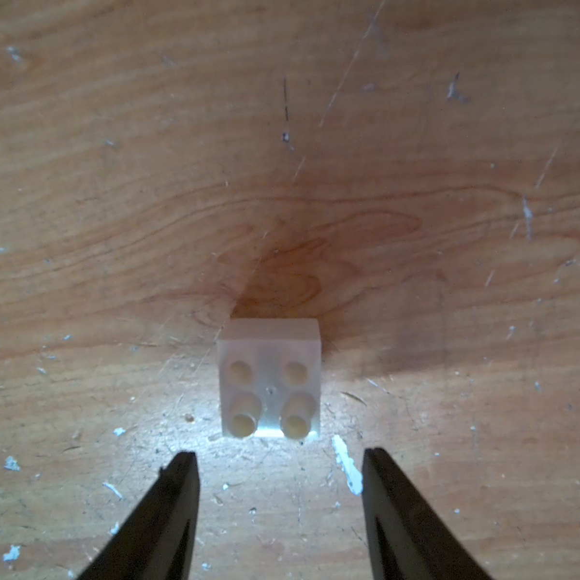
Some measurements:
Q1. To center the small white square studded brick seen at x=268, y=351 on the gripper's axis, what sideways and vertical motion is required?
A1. Left: 0.2 inches, then up: 1.0 inches

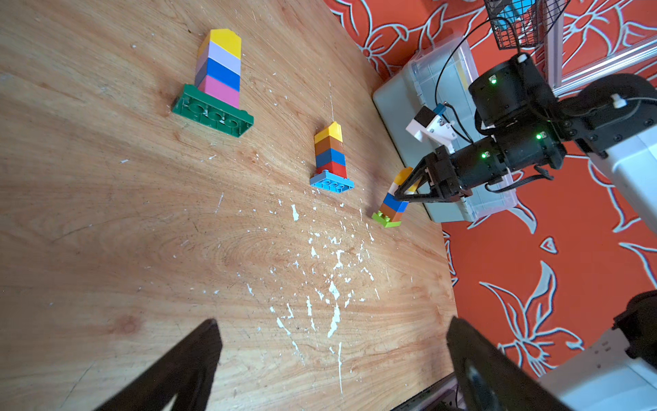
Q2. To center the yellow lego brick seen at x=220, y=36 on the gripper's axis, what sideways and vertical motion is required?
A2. Left: 4.4 inches, then up: 4.7 inches

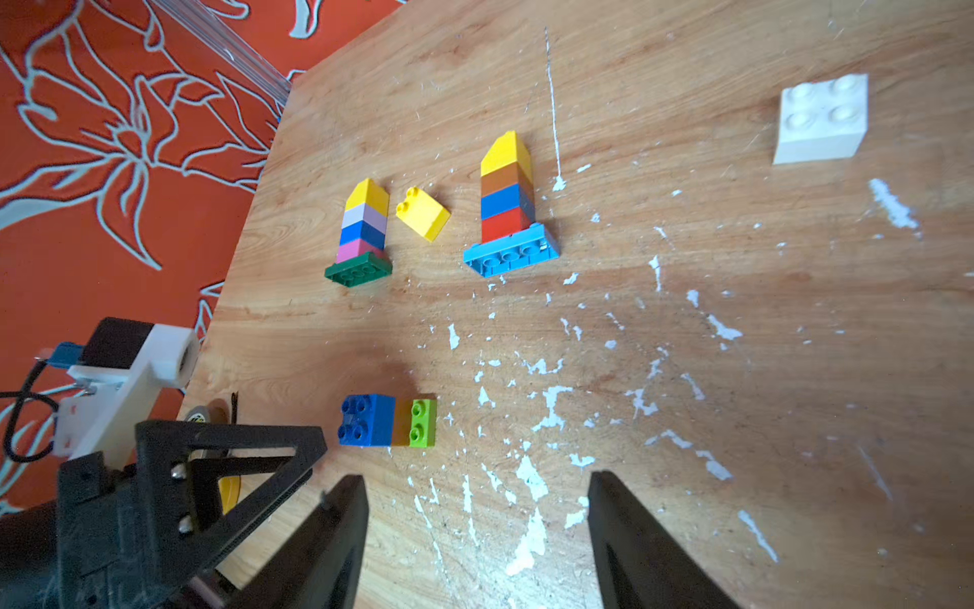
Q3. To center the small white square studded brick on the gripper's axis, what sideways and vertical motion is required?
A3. Right: 6.9 inches, then up: 3.3 inches

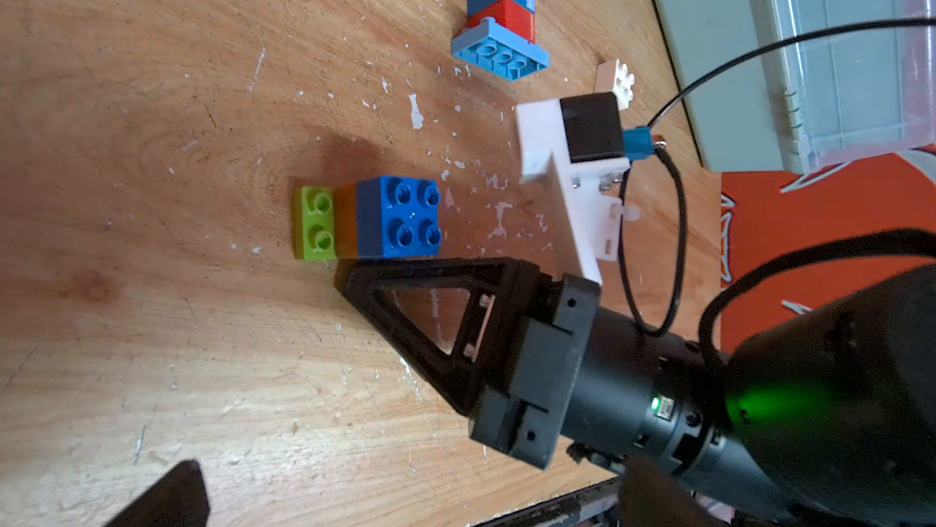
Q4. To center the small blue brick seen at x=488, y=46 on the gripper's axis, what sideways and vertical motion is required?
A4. Right: 1.9 inches, then up: 2.8 inches

